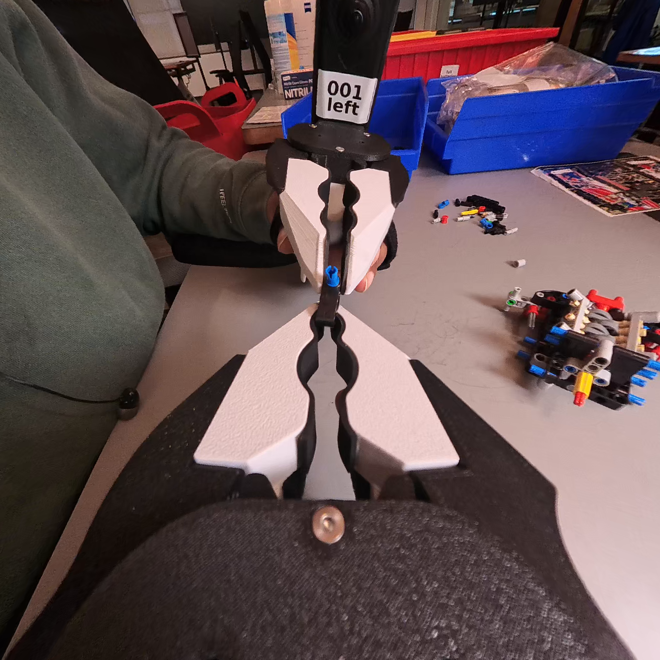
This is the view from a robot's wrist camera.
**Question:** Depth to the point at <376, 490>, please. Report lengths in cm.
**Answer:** 8.0 cm

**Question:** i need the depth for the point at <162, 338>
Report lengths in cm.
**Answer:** 26.0 cm

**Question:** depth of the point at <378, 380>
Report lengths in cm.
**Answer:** 8.6 cm

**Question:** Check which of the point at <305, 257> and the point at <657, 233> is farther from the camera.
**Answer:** The point at <657, 233>

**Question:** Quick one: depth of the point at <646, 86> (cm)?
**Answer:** 37.2 cm

